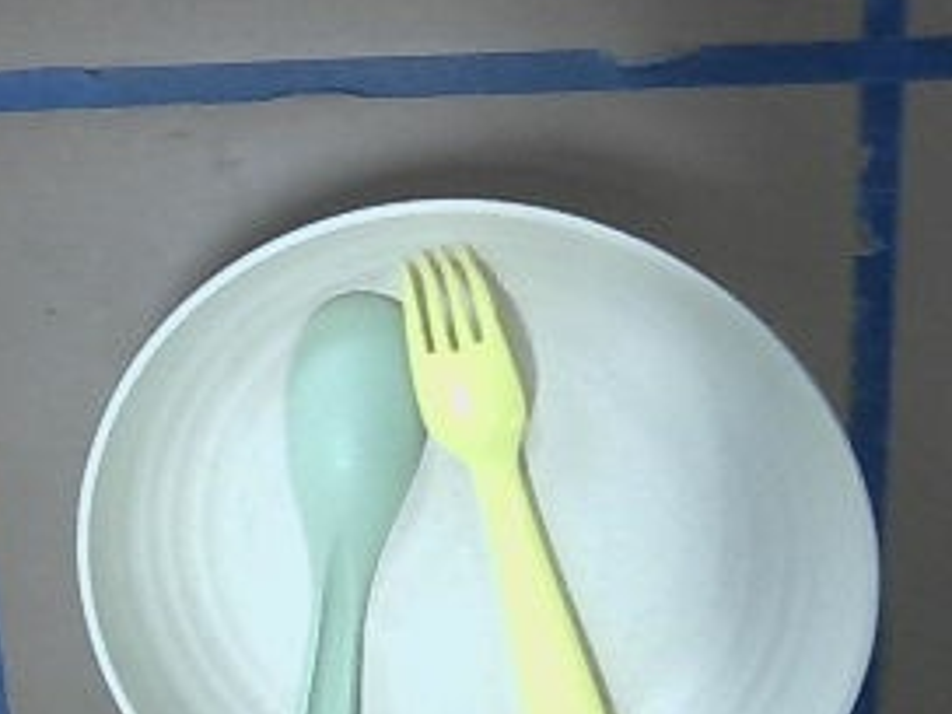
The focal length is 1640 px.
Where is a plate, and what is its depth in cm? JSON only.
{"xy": [694, 470], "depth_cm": 42.0}
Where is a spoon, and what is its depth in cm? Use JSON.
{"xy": [351, 404], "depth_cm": 40.7}
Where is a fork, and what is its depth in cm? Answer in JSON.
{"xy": [467, 383], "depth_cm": 40.2}
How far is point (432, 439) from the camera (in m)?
0.43
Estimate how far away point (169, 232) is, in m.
0.42
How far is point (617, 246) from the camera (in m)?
0.38
